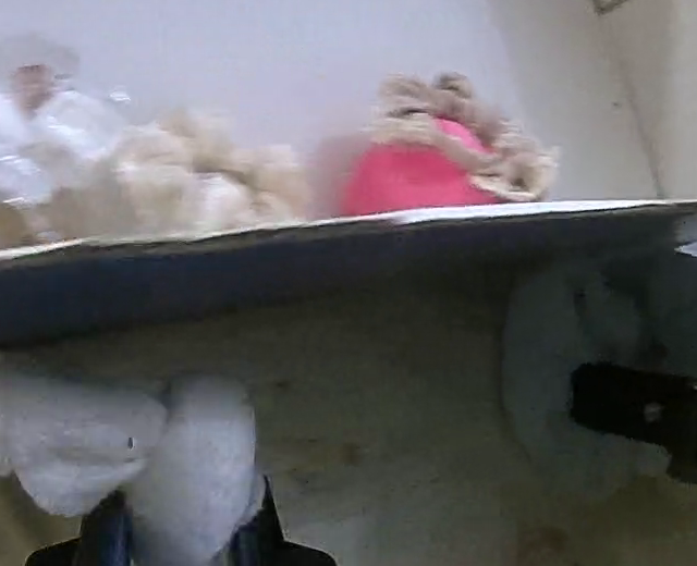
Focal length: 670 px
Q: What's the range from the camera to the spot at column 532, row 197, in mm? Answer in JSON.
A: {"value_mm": 171}
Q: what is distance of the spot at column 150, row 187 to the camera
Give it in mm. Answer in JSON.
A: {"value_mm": 161}
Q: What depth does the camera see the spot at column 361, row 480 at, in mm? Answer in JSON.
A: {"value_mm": 175}
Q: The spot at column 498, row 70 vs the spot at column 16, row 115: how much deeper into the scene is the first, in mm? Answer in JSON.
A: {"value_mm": 99}
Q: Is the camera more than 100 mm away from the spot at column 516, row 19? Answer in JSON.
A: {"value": true}
